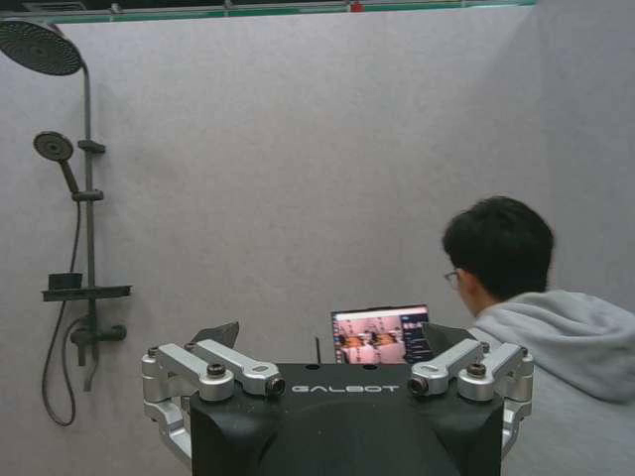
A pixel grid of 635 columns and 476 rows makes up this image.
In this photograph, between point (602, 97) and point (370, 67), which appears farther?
point (370, 67)

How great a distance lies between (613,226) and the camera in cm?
126.3

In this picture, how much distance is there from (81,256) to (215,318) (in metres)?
0.569

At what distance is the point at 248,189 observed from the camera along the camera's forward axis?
1.521 metres

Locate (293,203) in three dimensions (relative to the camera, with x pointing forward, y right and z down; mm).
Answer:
(1524, -85, -144)

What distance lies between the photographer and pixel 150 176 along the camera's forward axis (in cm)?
151.4

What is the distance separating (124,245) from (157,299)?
0.246 m

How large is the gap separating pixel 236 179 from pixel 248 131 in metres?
0.198

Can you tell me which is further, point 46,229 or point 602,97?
point 46,229

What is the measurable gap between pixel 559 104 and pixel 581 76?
134 millimetres

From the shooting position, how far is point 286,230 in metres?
1.518

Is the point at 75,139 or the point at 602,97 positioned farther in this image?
the point at 75,139

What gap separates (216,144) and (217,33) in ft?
1.485

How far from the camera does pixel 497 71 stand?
61.89 inches

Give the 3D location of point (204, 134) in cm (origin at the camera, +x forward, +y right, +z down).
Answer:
(152.7, -43.2, -41.8)

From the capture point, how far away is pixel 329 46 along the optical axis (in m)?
1.559

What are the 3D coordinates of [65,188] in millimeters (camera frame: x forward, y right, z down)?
(1502, -966, -202)

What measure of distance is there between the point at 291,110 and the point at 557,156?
3.449 ft

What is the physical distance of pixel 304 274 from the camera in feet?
4.960

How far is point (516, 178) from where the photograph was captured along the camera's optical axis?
5.098 ft

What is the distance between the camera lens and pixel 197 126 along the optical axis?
1528 mm
